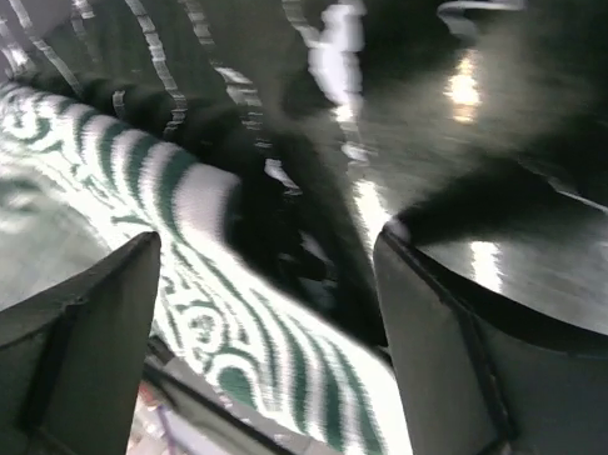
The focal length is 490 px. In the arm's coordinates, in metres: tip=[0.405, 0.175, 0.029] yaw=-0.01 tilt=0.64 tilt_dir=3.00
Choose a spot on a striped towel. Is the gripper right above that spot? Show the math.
Striped towel: at (65, 183)
Spot straight below the gripper: (304, 199)
Gap right in the image ~ -0.129 m
Gap up in the image ~ -0.056 m, ignoring height (the point only appears above the landing spot because of the viewpoint)
Image right, in the arm's axes = (cos(yaw), sin(yaw)) = (cos(-0.01), sin(-0.01)) = (1.000, -0.010)
Image up, in the arm's axes = (-sin(yaw), cos(yaw)) = (0.010, 1.000)
Move = gap right * image right + gap up * image up = -0.129 * (1.000, -0.010) + (-0.056) * (0.010, 1.000) = (-0.130, -0.055) m
New position = tip + move = (0.405, 0.175) + (-0.130, -0.055) = (0.275, 0.120) m
Distance to move = sqrt((-0.130)**2 + (-0.055)**2) = 0.141 m
Lined up (within 0.02 m)? 0.141 >= 0.02, so no
